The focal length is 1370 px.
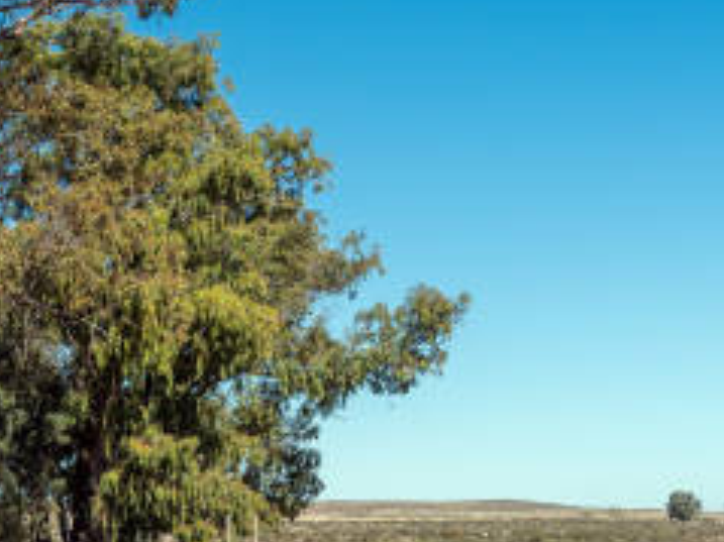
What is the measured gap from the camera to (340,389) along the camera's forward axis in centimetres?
2998

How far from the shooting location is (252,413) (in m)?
28.8

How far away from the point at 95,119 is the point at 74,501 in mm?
9744

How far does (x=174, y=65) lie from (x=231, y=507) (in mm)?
10241

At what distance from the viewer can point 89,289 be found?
2414 cm

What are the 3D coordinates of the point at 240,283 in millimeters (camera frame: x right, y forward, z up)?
(-2328, 26230, -235)

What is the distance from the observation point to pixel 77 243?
2394cm

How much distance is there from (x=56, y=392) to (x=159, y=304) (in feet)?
18.7

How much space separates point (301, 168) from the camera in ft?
102

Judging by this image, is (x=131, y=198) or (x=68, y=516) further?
(x=68, y=516)

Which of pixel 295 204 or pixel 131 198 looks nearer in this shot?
pixel 131 198

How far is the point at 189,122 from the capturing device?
88.2ft

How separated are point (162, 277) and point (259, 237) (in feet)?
13.9

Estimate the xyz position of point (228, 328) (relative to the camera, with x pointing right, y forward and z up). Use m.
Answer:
(-2.43, 24.87, -1.05)

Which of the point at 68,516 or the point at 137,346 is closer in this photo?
the point at 137,346

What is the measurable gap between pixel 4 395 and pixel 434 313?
943 cm

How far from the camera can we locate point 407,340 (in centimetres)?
3032

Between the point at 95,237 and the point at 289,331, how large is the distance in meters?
7.16

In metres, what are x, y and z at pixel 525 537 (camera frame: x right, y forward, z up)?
(7.88, 70.32, -13.07)

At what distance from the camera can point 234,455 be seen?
27006mm

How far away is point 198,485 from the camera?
25.5 meters
